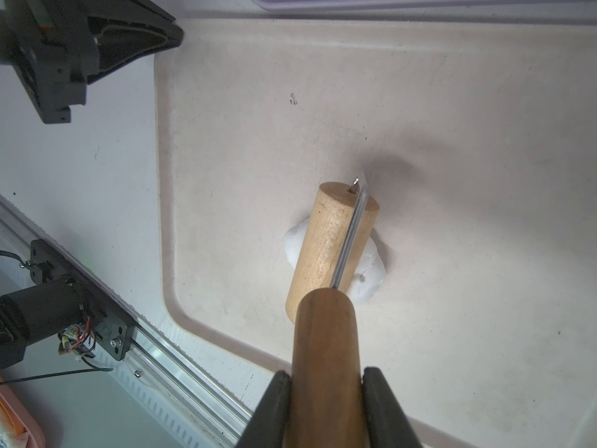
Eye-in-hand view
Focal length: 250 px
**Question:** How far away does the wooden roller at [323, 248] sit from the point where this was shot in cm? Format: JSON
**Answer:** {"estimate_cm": 15.3}

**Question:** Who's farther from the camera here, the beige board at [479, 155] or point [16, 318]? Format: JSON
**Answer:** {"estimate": "point [16, 318]"}

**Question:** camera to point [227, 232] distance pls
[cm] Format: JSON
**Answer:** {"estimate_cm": 23.6}

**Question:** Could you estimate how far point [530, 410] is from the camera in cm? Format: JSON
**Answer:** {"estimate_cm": 16.9}

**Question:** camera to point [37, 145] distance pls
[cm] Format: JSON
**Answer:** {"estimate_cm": 33.2}

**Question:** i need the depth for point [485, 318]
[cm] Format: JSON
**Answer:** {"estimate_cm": 16.8}

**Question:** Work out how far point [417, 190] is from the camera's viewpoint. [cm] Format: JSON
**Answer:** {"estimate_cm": 16.7}

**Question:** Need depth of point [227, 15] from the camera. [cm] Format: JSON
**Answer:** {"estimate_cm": 19.8}

